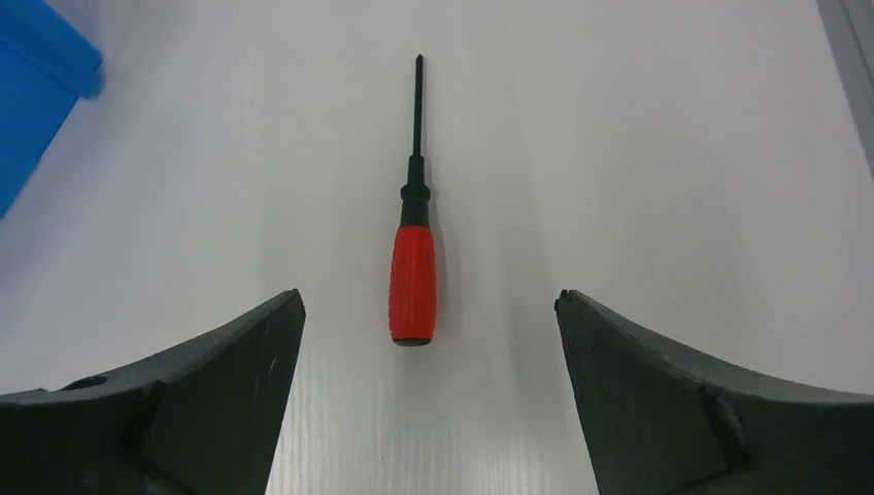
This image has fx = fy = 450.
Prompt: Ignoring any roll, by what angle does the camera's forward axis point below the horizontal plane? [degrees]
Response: 75

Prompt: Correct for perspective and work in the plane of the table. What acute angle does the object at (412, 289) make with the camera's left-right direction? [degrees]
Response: 90

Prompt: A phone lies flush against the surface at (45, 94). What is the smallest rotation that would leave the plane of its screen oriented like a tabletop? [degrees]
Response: 85

